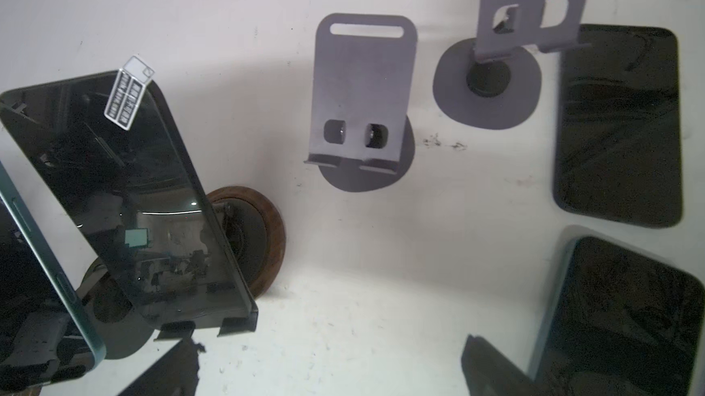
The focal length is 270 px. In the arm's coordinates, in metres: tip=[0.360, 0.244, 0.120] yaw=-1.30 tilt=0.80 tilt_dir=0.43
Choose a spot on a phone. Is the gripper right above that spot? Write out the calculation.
Phone: pixel (20, 326)
Spot straight below the gripper: (354, 321)
Offset right in the image ≈ -0.180 m
Offset up in the image ≈ 0.002 m
Image right, in the arm's axes = (cos(yaw), sin(yaw)) = (cos(-1.30), sin(-1.30)) = (0.267, -0.964)
Image up, in the arm's axes = (-sin(yaw), cos(yaw)) = (0.964, 0.267)
Move = offset right · image right + offset up · image up = -0.180 · (0.267, -0.964) + 0.002 · (0.964, 0.267) = (-0.046, 0.174) m
New position = tip + move = (0.360, 0.244) + (-0.046, 0.174) = (0.314, 0.418) m
Length of the move = √((-0.046)² + 0.174²) = 0.180 m
Lined up (within 0.02 m)? 0.180 ≥ 0.02, so no
